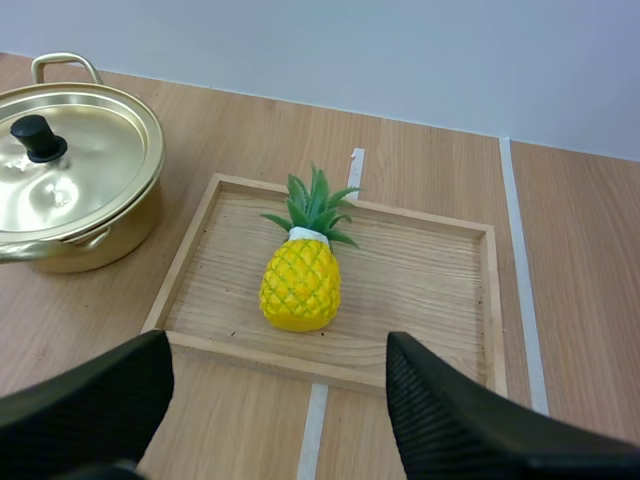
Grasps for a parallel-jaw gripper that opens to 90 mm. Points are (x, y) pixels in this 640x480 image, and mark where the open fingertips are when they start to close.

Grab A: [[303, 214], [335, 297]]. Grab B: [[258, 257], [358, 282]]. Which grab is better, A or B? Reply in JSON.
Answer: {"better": "B", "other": "too_narrow"}

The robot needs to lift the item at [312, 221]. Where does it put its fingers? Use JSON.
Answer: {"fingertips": [[267, 249], [368, 257]]}

